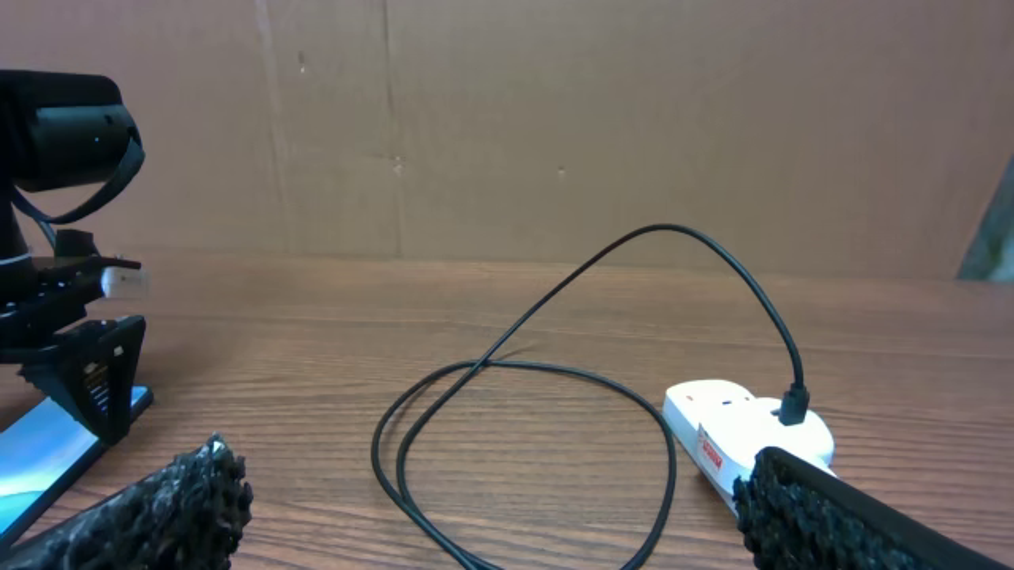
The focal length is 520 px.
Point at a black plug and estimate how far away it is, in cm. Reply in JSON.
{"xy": [797, 396], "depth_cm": 27.9}
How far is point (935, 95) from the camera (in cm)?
51.8
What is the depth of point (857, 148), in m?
0.55
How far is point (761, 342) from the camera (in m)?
0.47
